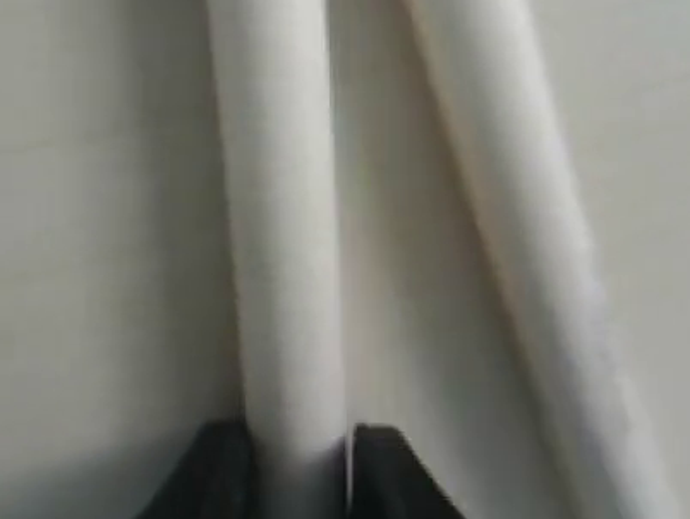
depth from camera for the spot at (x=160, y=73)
around 10.3 cm
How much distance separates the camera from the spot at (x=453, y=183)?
around 11.8 cm
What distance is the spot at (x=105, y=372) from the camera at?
around 11.1 cm
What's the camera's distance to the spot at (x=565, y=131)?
around 12.1 cm
